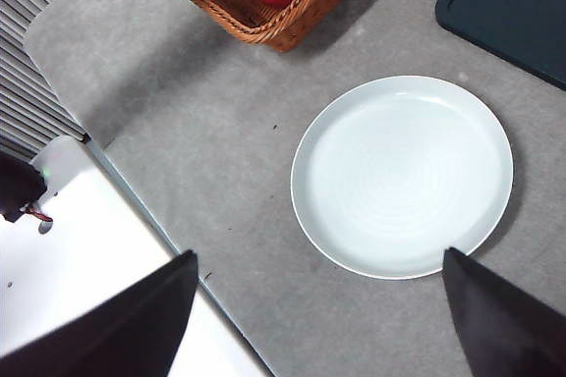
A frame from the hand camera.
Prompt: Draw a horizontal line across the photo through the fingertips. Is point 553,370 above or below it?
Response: below

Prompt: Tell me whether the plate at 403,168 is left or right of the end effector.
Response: right

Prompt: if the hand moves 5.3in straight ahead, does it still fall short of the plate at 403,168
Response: yes

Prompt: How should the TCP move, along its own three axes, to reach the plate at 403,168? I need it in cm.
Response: right by 7, down by 8 and forward by 25

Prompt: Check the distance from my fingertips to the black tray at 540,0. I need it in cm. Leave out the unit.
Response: 39

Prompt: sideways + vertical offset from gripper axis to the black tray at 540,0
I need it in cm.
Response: right by 20 and up by 6

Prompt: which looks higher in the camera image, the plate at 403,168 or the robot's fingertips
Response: the plate at 403,168

